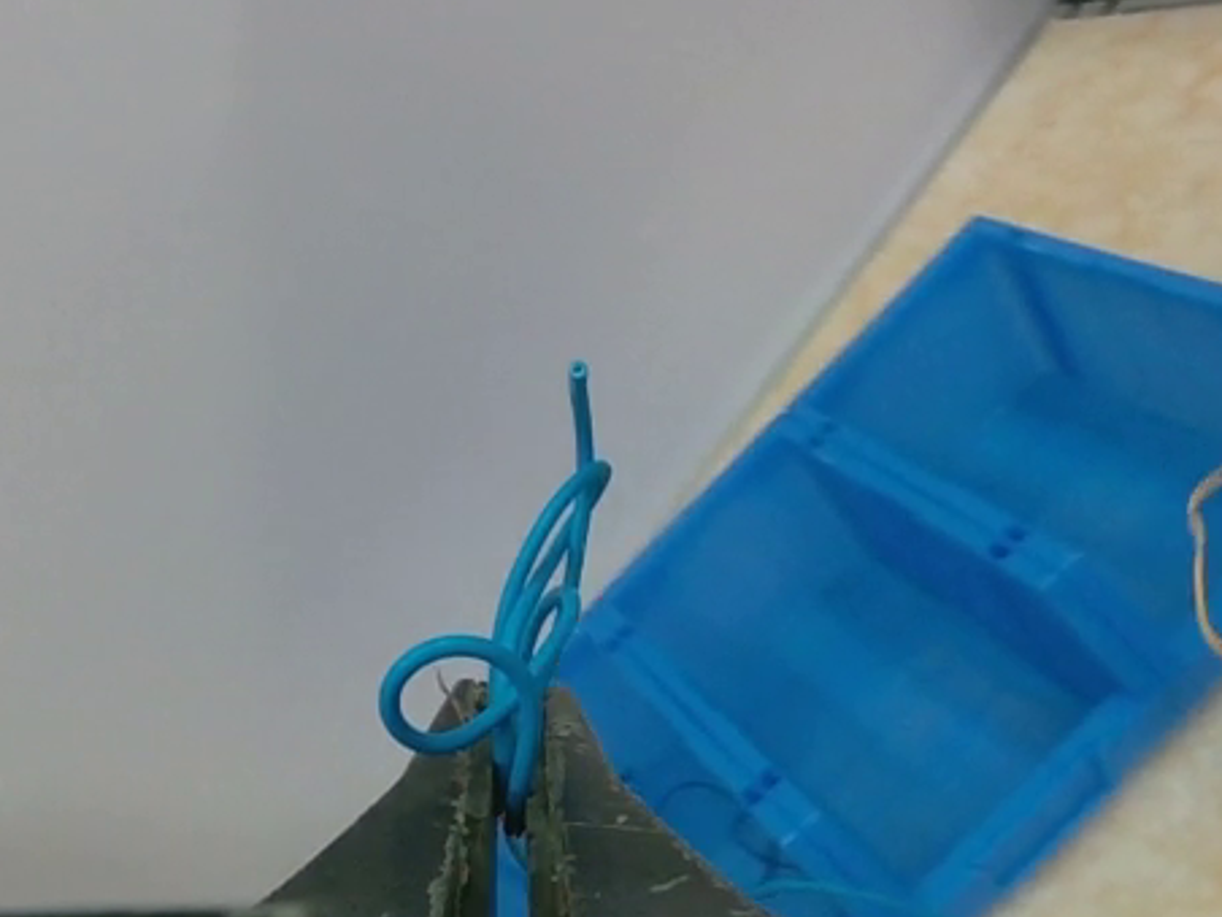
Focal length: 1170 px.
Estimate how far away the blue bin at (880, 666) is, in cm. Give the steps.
True size ≈ 24.7 cm
Edges: (812, 386), (1162, 736)
Apparent size = √((1162 - 812)² + (736 - 386)²) = 495 px
Depth = focal length × true size / apparent size = 1170 × 24.7 / 495 = 58.4 cm
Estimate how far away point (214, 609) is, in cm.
70.7
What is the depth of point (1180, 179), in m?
0.713
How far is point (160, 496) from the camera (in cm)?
66.9
